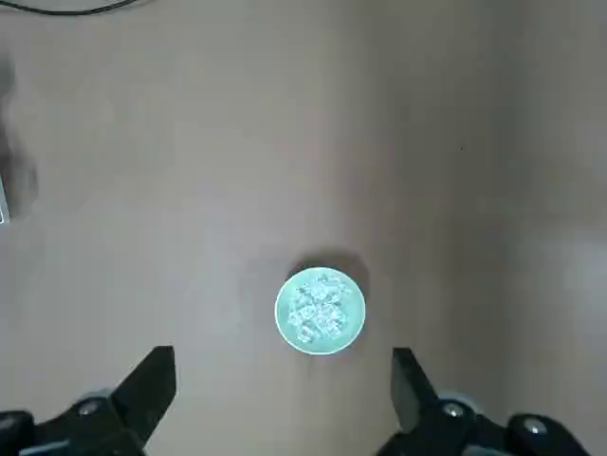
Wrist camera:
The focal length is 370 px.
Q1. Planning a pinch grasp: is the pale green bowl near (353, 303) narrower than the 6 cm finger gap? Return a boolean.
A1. false

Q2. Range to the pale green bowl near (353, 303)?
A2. About 22 in from the camera.

